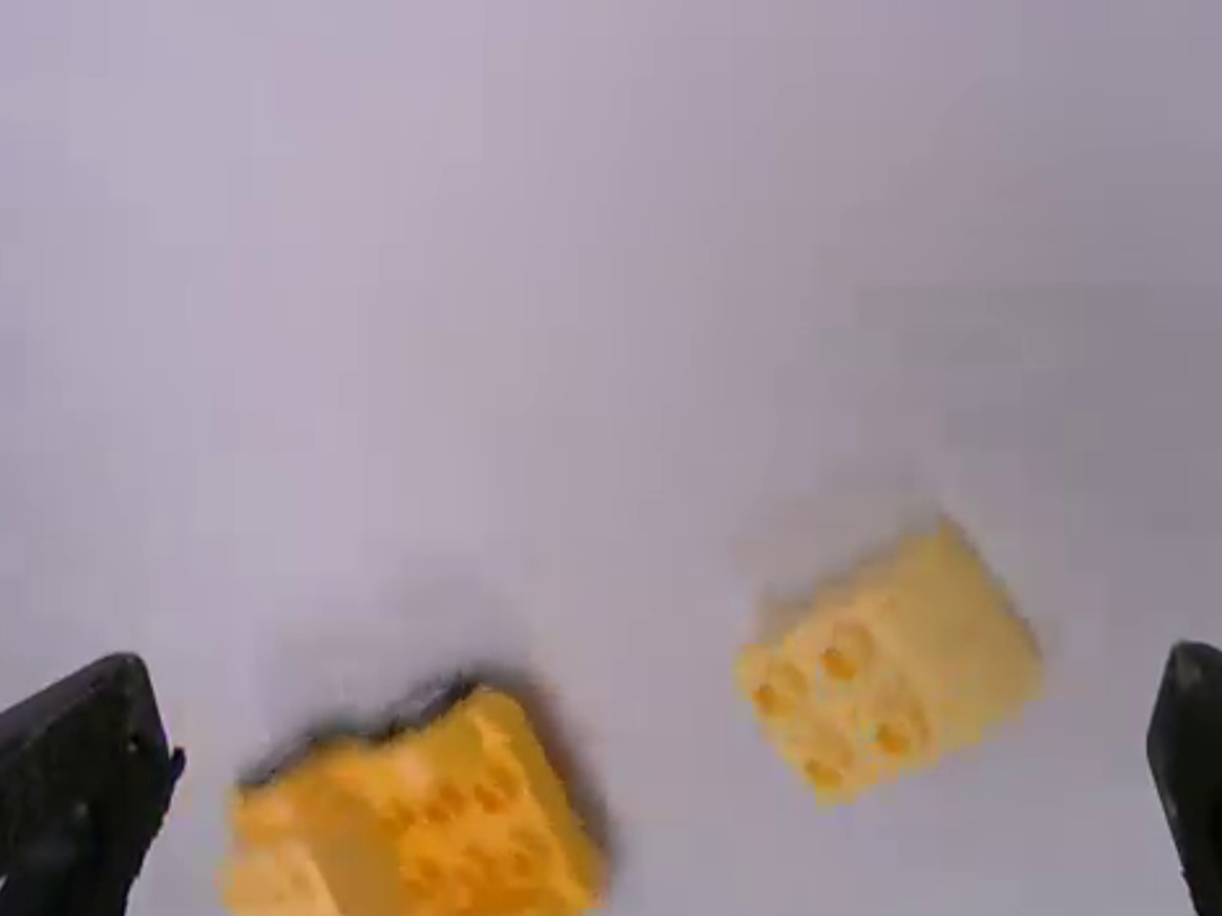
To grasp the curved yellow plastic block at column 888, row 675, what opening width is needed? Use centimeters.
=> The curved yellow plastic block at column 888, row 675 is approximately 3.4 centimetres in width.
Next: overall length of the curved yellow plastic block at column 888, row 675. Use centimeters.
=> From one end to the other, the curved yellow plastic block at column 888, row 675 is roughly 5.1 centimetres.
